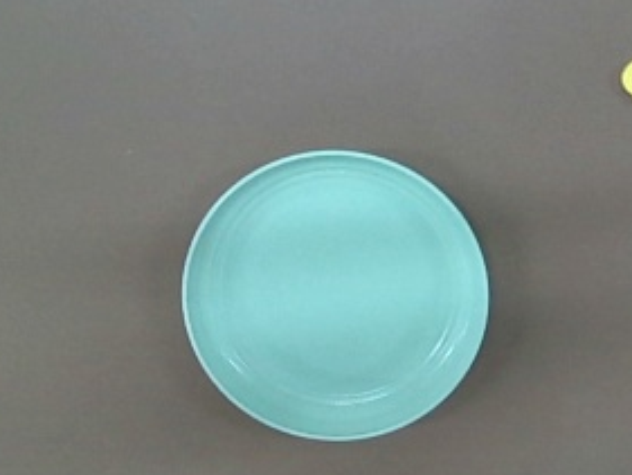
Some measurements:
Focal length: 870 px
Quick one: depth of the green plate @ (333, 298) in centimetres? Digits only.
58.6
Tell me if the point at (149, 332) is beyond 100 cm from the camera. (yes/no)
No.
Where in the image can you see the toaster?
No toaster in view.
